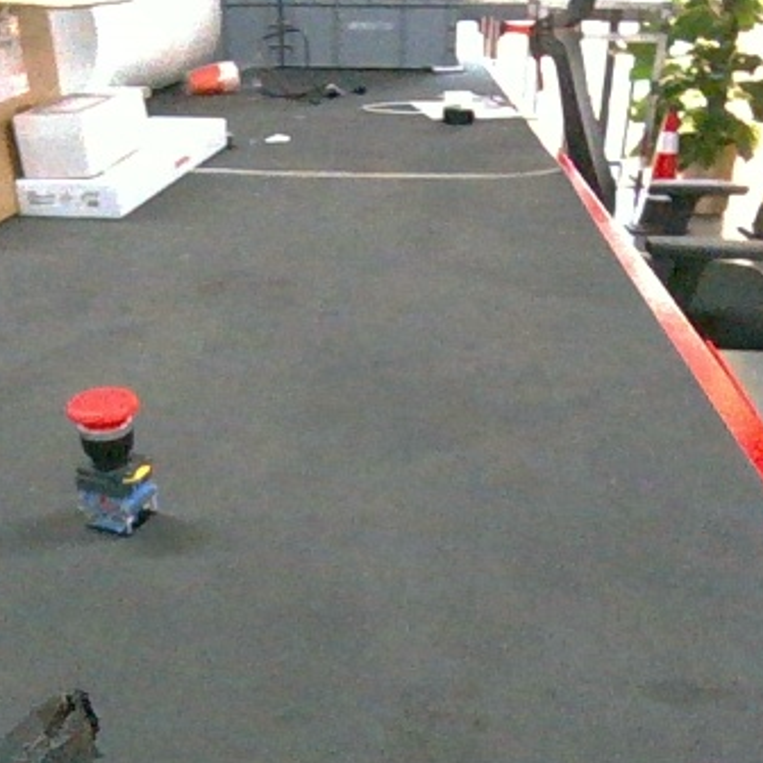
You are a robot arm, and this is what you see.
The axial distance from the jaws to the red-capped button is 38.4 cm.
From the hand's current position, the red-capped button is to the left.
